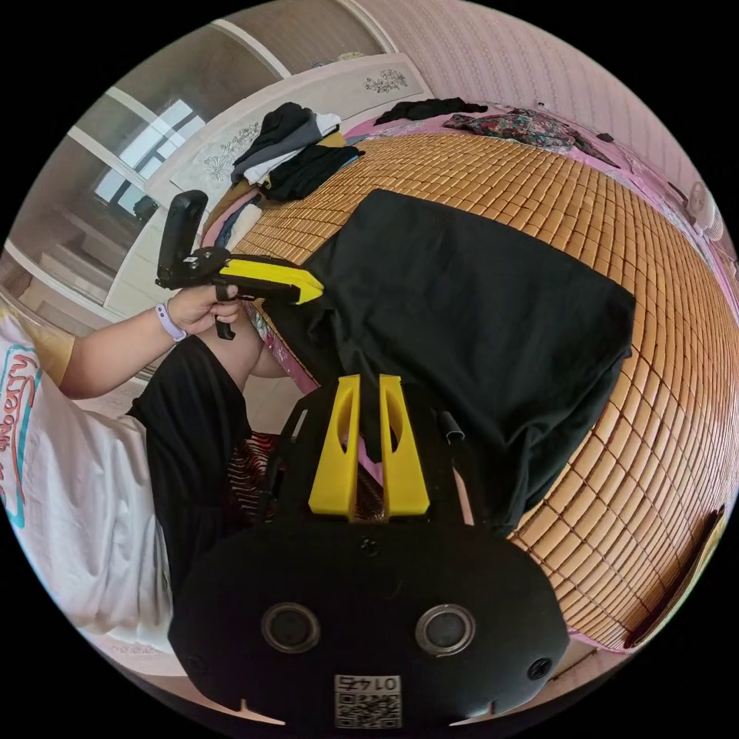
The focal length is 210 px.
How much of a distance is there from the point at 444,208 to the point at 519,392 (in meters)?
0.334

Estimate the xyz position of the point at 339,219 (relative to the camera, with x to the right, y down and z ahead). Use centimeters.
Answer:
(-6.9, -37.3, 42.9)

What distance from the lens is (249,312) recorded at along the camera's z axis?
1.653 ft

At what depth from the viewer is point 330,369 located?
30.3cm

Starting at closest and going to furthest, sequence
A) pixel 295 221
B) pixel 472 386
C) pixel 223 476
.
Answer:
pixel 472 386, pixel 223 476, pixel 295 221

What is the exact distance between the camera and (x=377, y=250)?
33.8cm

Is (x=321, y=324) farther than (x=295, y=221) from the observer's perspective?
No

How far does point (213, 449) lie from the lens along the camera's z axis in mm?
346

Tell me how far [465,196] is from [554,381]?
0.399 meters

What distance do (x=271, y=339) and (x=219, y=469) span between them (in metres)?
0.289

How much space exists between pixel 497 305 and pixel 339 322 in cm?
22.4

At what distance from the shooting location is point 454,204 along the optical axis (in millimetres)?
324

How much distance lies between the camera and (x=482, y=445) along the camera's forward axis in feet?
0.662

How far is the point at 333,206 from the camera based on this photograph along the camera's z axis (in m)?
0.467

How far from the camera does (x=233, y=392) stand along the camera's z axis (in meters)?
0.440

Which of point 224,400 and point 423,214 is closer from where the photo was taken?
point 423,214

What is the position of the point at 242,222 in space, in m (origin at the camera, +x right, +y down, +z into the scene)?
(-0.509, -0.629, 0.651)

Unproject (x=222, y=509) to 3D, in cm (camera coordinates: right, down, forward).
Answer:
(-27.3, 24.6, 30.5)

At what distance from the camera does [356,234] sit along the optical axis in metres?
0.369

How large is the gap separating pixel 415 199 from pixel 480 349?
0.331 meters

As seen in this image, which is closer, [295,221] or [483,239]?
[483,239]

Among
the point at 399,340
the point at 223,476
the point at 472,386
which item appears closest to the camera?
the point at 472,386

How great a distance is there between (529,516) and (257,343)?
0.636 meters
